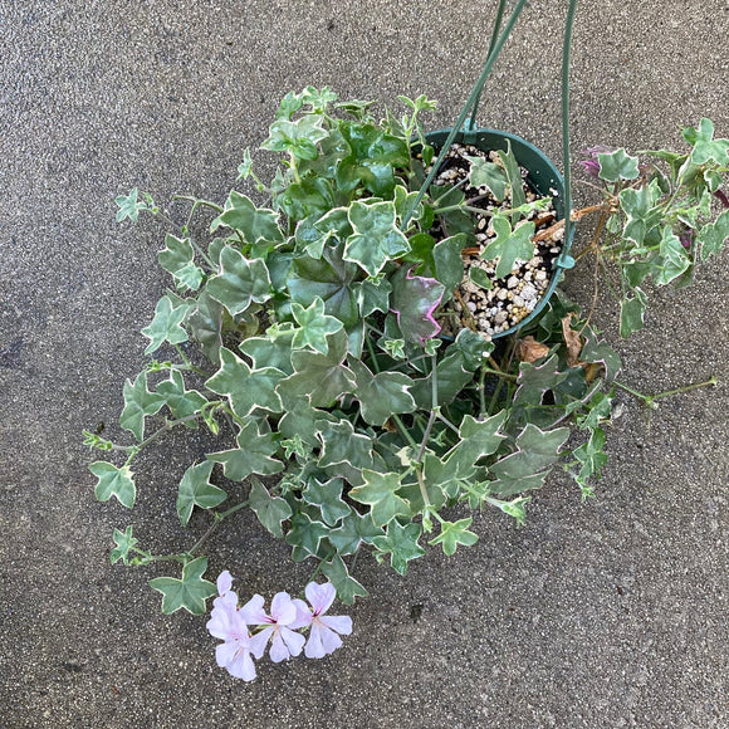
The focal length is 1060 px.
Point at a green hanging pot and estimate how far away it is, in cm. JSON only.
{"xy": [536, 179], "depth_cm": 78.4}
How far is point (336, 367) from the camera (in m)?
0.671
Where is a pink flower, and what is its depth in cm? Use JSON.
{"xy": [322, 624], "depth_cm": 73.7}
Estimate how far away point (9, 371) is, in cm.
88.9
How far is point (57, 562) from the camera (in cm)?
88.0
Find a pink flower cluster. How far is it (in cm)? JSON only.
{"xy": [273, 627], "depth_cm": 71.5}
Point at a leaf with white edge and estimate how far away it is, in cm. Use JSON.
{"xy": [246, 385], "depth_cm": 69.1}
